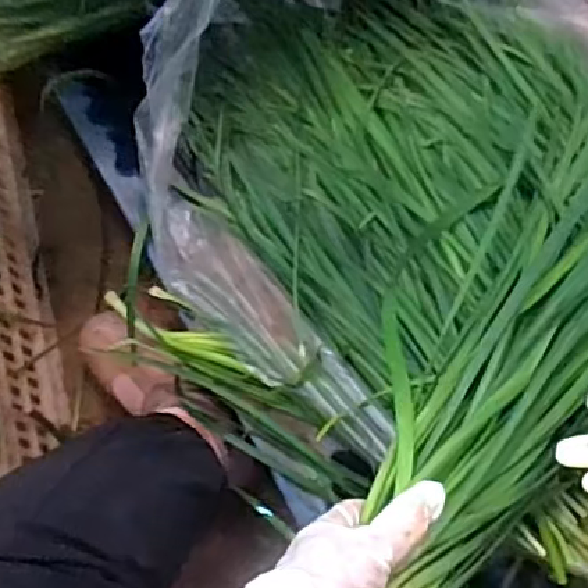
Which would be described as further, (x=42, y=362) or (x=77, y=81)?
(x=42, y=362)

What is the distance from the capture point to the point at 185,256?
63.4cm

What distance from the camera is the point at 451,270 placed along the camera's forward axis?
0.571 m

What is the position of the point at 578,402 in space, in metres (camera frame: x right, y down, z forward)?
(0.183, 0.071, 0.488)

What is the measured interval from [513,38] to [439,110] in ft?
0.286

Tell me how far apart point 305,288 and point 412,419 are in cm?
18.3

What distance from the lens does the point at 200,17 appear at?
583 mm

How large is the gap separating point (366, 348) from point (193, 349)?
141 mm

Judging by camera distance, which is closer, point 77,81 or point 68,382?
point 77,81

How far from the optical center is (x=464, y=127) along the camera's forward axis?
619mm

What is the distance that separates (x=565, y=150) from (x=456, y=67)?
0.122 m

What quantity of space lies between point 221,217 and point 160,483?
0.241 metres

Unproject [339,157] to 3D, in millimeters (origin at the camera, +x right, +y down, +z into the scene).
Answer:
(37, -105, 639)

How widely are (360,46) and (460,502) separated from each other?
41.4 centimetres

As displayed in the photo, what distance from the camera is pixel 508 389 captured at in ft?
1.529

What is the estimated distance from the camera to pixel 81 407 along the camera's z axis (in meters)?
0.779

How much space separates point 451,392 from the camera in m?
0.462

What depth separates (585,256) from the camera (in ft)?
1.729

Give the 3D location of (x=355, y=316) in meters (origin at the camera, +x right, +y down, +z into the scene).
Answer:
(0.047, 0.019, 0.590)

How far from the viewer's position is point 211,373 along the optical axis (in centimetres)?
62.3
